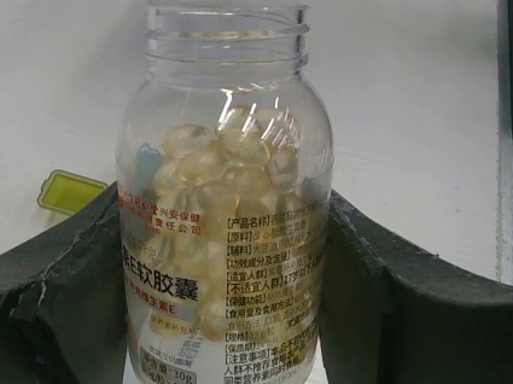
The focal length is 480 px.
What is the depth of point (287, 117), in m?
0.097
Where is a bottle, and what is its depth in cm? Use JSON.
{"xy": [226, 155], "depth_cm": 9.3}
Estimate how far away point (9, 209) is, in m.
0.331
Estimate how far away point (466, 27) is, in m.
0.431
